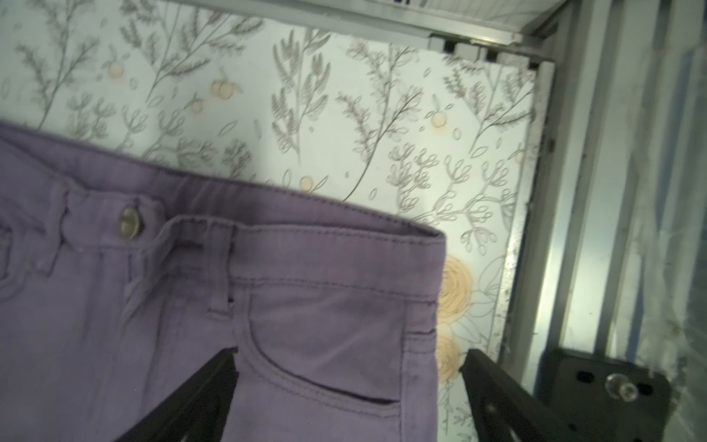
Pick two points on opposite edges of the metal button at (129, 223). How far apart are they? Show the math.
Actual size ≈ 1.8 cm
Edges: (129, 206), (129, 238)
Size in pixels = 238 − 206 = 32 px
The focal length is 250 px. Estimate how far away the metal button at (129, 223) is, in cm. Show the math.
Distance = focal length × actual size / size in pixels = 250 × 1.8 / 32 = 14.1 cm
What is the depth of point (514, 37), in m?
0.201
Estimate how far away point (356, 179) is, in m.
0.153
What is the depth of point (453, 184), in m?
0.153
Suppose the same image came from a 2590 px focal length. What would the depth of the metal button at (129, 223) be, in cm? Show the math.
Distance = focal length × actual size / size in pixels = 2590 × 1.8 / 32 = 145.7 cm
